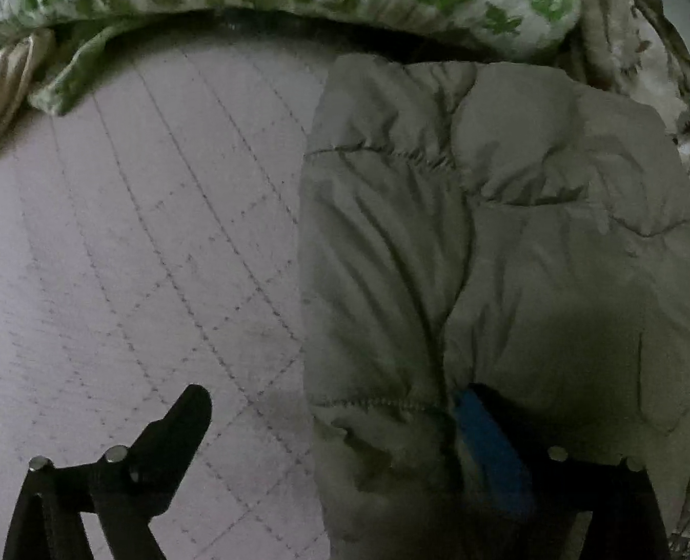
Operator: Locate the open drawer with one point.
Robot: Open drawer not found.
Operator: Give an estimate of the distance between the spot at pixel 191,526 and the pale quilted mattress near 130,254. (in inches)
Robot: 5.3 inches.
